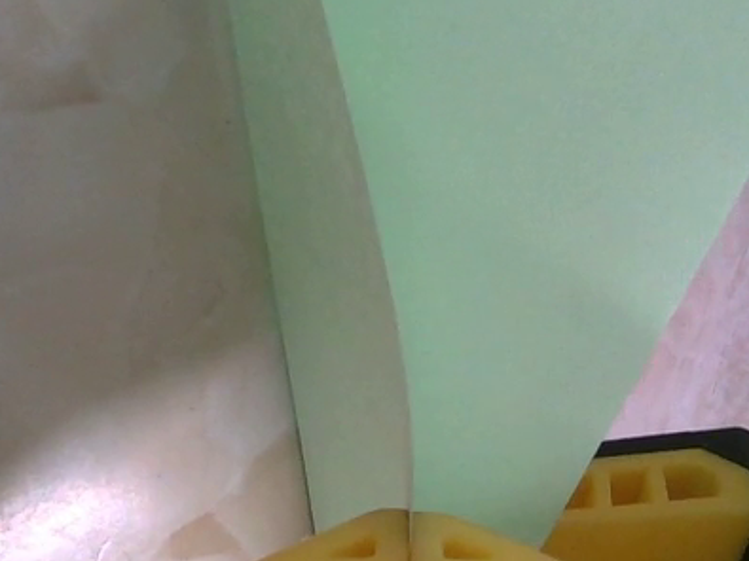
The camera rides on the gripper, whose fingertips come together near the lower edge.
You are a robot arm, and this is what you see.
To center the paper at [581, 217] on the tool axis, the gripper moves 0.02 m right and 0.03 m up.
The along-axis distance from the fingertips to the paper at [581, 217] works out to 0.03 m.
